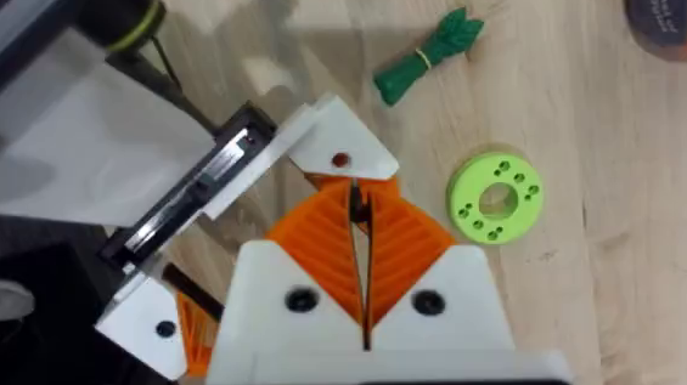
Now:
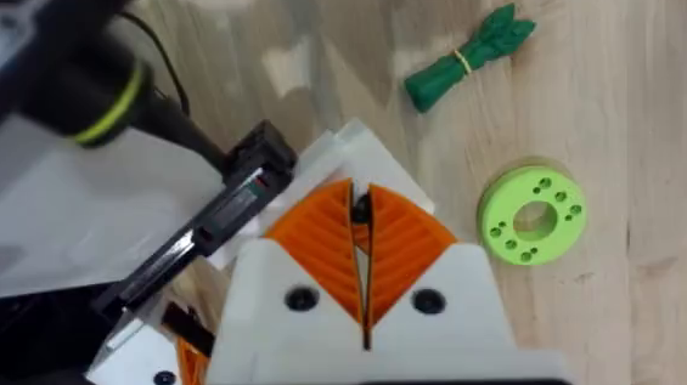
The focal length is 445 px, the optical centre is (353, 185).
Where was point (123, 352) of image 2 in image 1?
[128, 304]
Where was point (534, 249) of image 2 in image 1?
[499, 228]
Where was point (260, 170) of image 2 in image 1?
[246, 131]
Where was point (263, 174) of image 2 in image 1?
[248, 134]
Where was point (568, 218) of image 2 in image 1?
[527, 197]
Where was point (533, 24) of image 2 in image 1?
[481, 23]
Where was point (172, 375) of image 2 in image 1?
[172, 325]
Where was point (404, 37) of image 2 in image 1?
[371, 38]
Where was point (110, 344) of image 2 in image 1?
[117, 296]
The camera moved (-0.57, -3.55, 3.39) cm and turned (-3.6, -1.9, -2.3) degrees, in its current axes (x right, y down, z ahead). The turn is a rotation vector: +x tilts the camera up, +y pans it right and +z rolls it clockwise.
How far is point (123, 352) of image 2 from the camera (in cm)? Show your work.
Same point in image 1: (128, 304)
Lens distortion: small
Without the rotation = (128, 304) rotated by (3.6, 1.9, 2.3) degrees = (145, 264)
Parallax in y = 264 - 352 = -88 px
Pixels from centre = 264 - 185 = 79 px
Depth = (focal length * move down - pixels from centre * move ahead) / parallax = (445 * (-3.55) - 79 * 3.39) / (-88) = (-1579.75 - 267.81) / (-88) = -1847.56 / (-88) = 21.0 cm
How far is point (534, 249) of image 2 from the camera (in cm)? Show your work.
Same point in image 1: (499, 228)
Lens distortion: small
Without the rotation = (499, 228) rotated by (3.6, 1.9, 2.3) degrees = (514, 206)
Parallax in y = 206 - 249 = -43 px
Pixels from centre = 206 - 185 = 21 px
Depth = (focal length * move down - pixels from centre * move ahead) / parallax = (445 * (-3.55) - 21 * 3.39) / (-43) = (-1579.75 - 71.19) / (-43) = -1650.94 / (-43) = 38.4 cm
